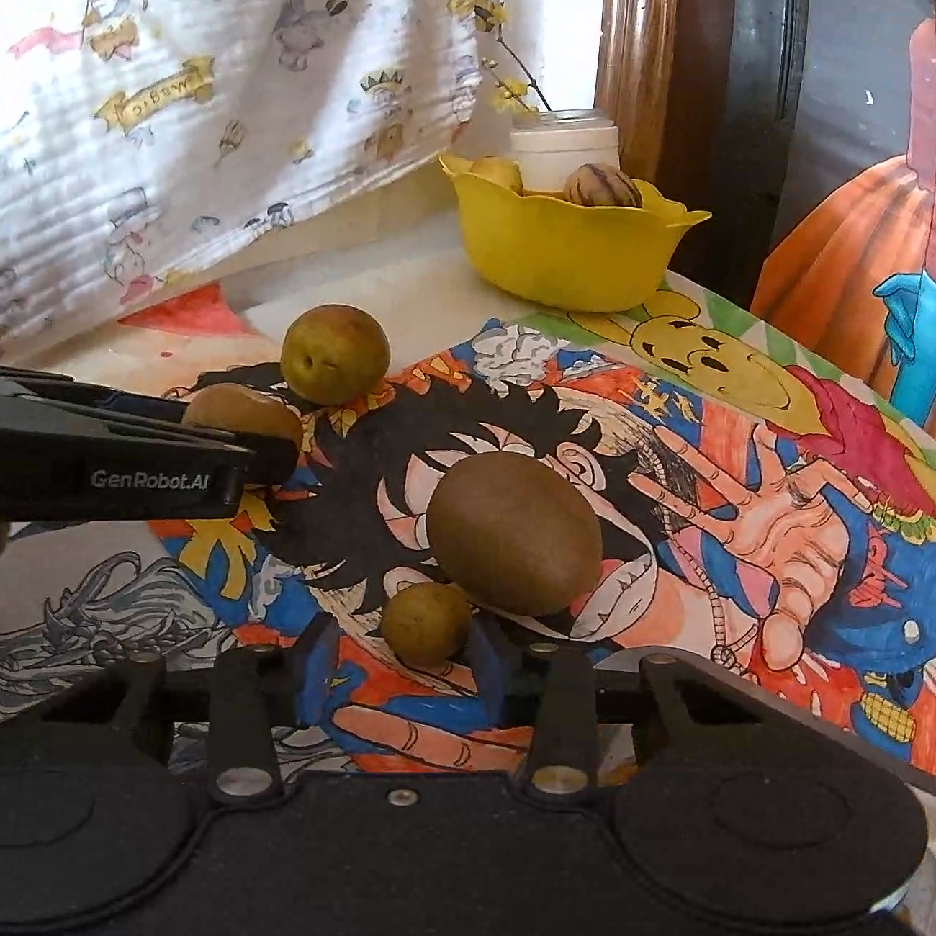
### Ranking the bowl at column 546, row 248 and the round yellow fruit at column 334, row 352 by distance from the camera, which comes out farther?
I'd go with the bowl.

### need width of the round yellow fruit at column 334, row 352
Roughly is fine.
It measures about 5 cm.

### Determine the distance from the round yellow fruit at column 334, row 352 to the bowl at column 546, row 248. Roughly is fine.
19 cm

